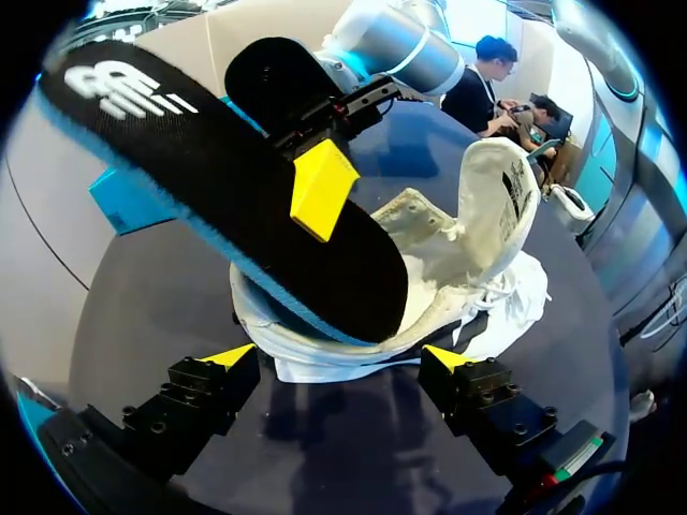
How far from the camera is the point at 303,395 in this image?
167 millimetres

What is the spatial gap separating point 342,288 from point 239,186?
0.181ft

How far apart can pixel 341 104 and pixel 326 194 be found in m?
0.09

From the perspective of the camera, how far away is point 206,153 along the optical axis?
55 mm

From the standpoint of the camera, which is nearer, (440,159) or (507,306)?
(507,306)

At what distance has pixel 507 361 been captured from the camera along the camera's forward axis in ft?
0.55

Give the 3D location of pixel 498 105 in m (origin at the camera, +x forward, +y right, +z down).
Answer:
(0.886, 0.969, -0.968)

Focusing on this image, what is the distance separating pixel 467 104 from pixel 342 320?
4.513ft

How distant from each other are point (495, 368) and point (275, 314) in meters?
0.11

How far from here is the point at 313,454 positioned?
5.29 inches

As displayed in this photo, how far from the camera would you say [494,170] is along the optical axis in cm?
10.1

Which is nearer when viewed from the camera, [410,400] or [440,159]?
[410,400]

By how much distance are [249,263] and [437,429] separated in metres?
0.19

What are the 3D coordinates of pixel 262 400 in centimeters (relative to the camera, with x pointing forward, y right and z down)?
(16.3, -6.9, 12.1)

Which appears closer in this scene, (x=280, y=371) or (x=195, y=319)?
(x=280, y=371)

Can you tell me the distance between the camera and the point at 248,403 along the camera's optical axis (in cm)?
16.0

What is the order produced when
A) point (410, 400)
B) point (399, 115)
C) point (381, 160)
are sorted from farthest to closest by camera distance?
point (399, 115), point (381, 160), point (410, 400)

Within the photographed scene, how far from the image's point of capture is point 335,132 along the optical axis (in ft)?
0.34

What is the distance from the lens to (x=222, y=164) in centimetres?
6.0

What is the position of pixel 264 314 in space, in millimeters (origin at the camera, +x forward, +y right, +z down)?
(114, -41, 28)

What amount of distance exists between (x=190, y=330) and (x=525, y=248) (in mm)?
453

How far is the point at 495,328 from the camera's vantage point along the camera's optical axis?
0.14 meters

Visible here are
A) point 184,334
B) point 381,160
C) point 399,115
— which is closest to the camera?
point 184,334
